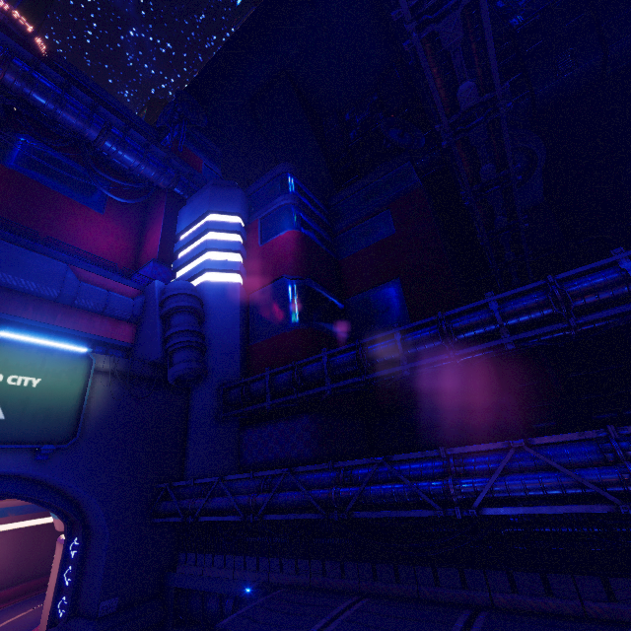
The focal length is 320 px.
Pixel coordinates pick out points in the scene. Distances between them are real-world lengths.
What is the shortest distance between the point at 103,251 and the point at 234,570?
3305 cm

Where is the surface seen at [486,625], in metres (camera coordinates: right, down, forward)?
(5.15, 9.33, 9.49)

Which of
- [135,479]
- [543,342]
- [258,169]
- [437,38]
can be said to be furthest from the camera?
[258,169]

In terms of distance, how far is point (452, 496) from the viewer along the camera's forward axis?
11.1 m

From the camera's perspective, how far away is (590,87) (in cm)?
4369

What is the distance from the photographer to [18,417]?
644 inches

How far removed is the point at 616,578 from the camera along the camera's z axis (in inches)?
368

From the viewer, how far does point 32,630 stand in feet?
96.1

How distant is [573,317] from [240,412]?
2062 cm

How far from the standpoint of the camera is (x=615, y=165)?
129 feet

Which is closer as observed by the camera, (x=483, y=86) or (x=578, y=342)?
(x=483, y=86)

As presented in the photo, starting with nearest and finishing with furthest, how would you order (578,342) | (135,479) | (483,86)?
(483,86) → (135,479) → (578,342)

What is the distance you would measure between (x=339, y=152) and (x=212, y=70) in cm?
2824

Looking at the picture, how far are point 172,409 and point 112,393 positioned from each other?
4599mm

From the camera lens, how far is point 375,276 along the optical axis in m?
32.0

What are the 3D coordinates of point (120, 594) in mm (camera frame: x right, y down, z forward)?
(-11023, 15766, 17859)

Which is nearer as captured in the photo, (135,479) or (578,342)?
(135,479)

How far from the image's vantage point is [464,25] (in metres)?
11.5

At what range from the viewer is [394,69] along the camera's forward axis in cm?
5319

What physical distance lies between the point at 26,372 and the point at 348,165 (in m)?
53.3

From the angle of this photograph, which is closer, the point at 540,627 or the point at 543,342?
the point at 540,627

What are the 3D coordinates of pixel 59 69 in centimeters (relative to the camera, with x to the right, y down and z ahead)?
(-2451, -2356, 3022)

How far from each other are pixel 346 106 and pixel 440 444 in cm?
6090
